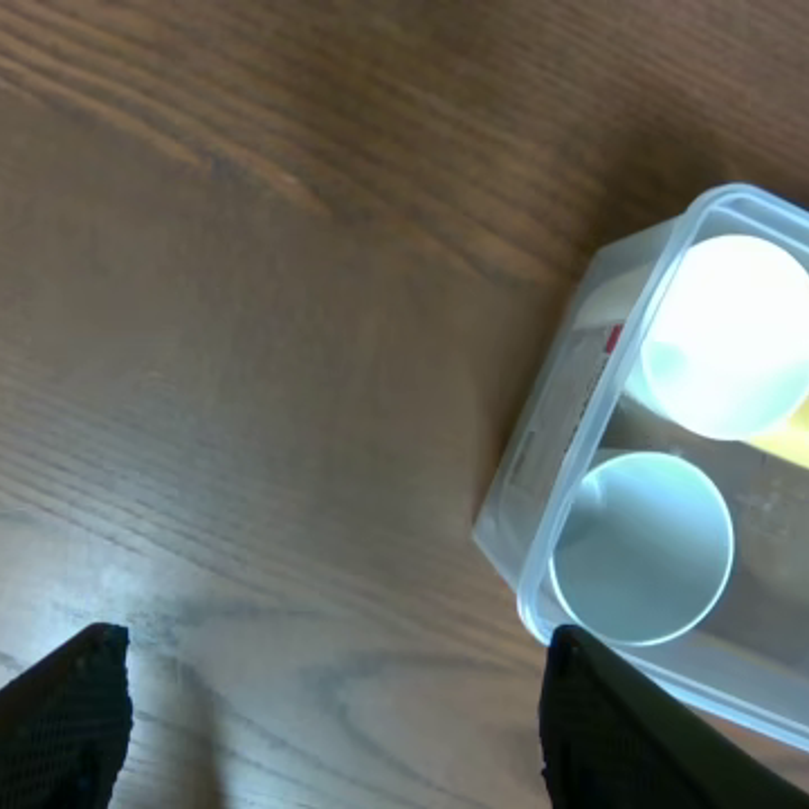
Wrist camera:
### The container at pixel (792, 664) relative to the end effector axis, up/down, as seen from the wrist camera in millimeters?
228 down

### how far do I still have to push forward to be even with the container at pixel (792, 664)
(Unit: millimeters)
222

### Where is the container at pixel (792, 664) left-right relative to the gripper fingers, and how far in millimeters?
256 right

